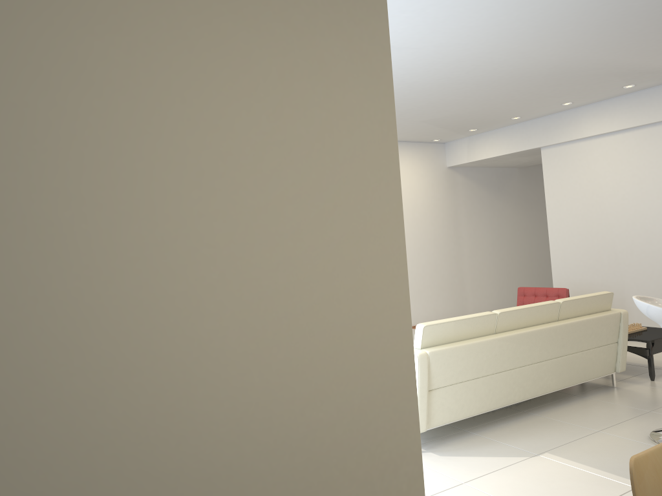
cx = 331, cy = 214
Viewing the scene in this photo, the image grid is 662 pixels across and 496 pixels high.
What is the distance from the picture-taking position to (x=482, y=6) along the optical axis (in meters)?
4.15

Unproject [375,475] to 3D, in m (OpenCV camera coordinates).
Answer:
(0.15, 0.89, 1.96)

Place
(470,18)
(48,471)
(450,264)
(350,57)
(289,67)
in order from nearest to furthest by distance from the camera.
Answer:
(48,471) < (289,67) < (350,57) < (470,18) < (450,264)

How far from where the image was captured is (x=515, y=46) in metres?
5.10

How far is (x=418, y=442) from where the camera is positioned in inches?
81.4

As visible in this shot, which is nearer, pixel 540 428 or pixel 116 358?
pixel 116 358

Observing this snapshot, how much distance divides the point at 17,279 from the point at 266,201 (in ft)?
2.38

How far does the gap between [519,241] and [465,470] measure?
780 centimetres

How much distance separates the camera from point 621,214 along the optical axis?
752 cm

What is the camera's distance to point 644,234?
23.9ft

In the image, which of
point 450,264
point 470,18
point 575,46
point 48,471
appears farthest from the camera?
point 450,264

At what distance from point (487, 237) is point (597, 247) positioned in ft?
9.23

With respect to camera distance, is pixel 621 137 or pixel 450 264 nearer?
pixel 621 137

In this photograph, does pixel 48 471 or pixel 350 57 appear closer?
pixel 48 471

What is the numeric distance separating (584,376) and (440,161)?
5508 millimetres

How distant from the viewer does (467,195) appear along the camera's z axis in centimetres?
1035

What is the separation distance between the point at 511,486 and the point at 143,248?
2.94 metres

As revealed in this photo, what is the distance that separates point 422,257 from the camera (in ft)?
31.8

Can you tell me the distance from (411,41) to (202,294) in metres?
3.67

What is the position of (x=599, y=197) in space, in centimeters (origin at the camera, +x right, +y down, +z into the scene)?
(365, -23, 778)

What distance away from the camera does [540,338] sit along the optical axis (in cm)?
473

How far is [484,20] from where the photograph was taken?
443 cm

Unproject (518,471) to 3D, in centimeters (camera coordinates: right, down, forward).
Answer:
(121, 167, 370)
